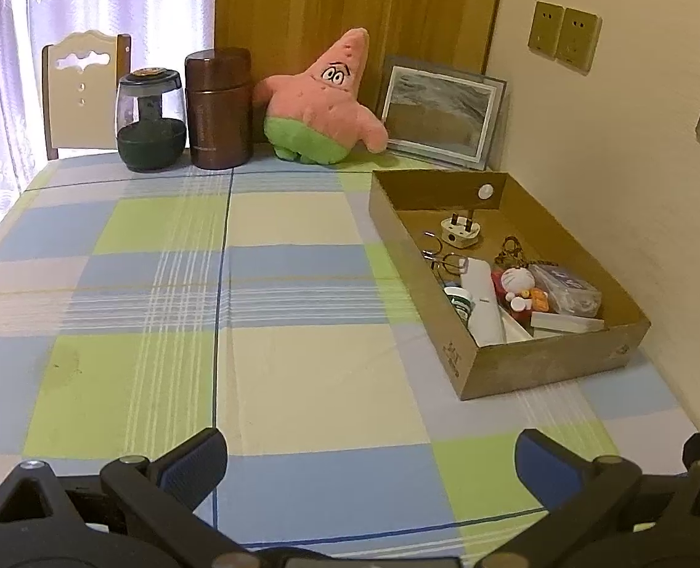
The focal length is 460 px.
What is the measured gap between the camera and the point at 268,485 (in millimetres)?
315

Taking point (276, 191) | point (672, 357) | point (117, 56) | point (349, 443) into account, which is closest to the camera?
point (349, 443)

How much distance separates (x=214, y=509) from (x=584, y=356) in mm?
352

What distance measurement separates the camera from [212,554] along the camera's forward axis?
60 millimetres

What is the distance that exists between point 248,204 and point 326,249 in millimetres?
159

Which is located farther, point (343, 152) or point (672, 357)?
point (343, 152)

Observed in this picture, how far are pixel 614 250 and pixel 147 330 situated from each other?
21.68 inches

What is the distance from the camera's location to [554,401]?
39.3 centimetres

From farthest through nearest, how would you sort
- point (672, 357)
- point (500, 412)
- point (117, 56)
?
point (117, 56), point (672, 357), point (500, 412)

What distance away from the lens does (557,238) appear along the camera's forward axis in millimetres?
544

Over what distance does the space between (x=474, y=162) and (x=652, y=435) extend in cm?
55.1

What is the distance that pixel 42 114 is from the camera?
1243 millimetres

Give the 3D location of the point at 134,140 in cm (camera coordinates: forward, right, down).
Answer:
(67.9, -35.6, -24.3)

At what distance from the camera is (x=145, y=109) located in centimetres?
67.6

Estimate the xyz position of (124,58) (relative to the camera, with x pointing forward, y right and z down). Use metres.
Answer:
(1.127, -0.665, -0.677)

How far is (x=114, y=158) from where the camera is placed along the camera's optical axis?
754 mm

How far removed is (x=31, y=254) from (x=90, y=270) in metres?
0.117

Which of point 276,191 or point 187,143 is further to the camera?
point 187,143

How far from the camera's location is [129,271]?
505 millimetres

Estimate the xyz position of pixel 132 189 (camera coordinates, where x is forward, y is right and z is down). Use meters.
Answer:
(0.663, -0.343, -0.154)

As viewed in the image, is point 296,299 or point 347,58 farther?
point 347,58

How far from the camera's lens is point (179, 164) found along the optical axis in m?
0.744

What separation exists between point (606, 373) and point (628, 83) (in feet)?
1.157
